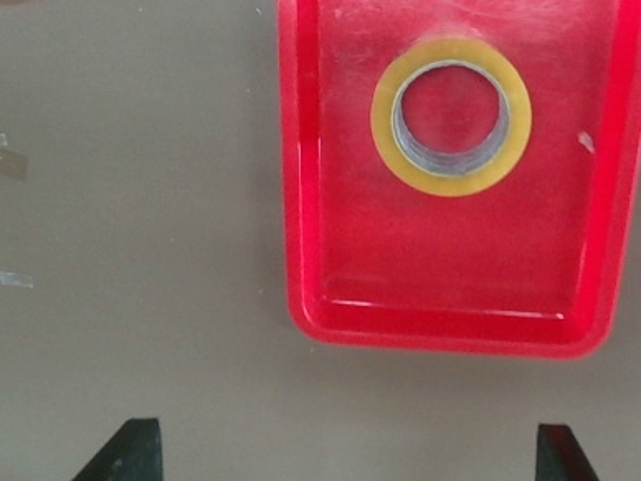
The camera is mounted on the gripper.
Q1. How far is the tape at (468, 171) laterally from where the fingertips are?
(A) 0.065 metres to the left
(B) 0.065 metres to the right
A1. B

Q2. Along the approach axis, how far is the tape at (468, 171) ahead of the jaws?
(A) 0.310 metres
(B) 0.173 metres
A2. A

